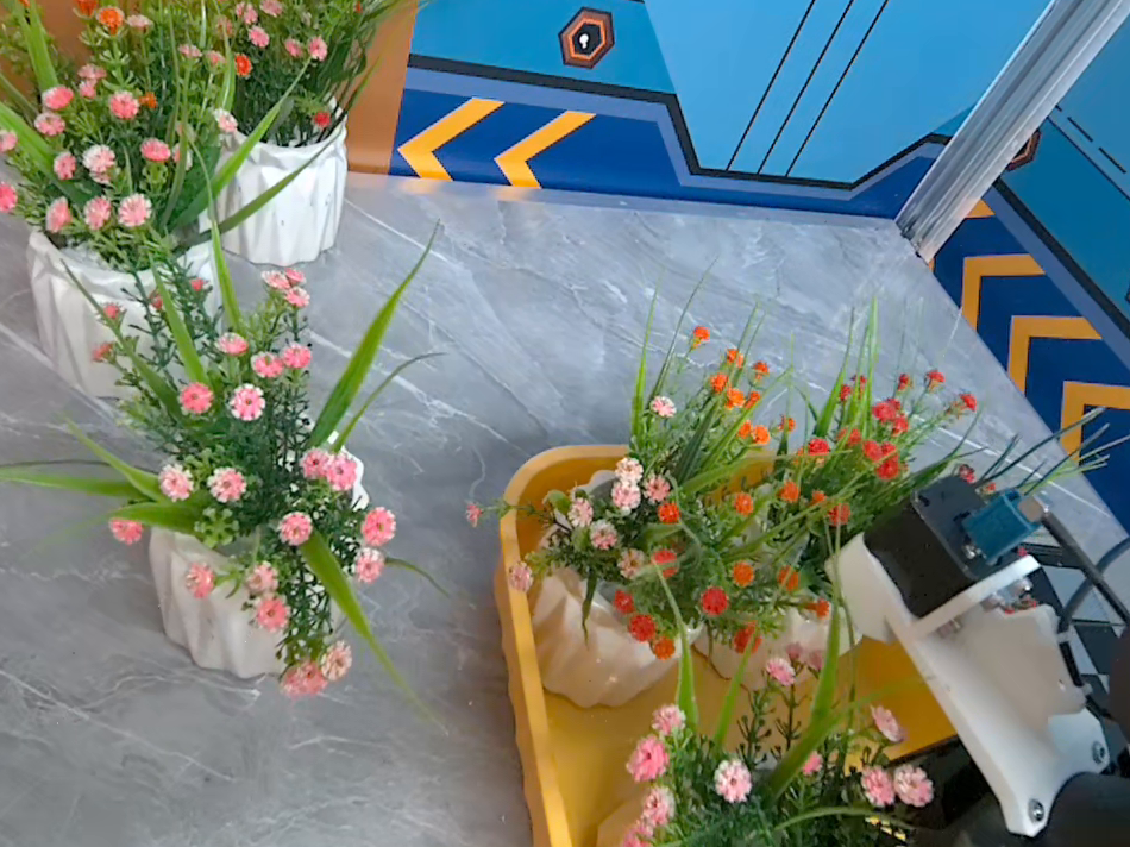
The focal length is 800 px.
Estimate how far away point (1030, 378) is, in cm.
80.6
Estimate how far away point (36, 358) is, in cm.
43.0
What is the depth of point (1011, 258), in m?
0.820
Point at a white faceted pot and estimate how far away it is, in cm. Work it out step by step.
Location: (287, 232)
Edges: (275, 146), (299, 264)
Apparent size = √((299 − 275)² + (264 − 146)²) = 120 px
Physical size ≈ 7.4 cm
Distance from the camera = focal length × physical size / apparent size = 800 × 7.4 / 120 = 49.3 cm
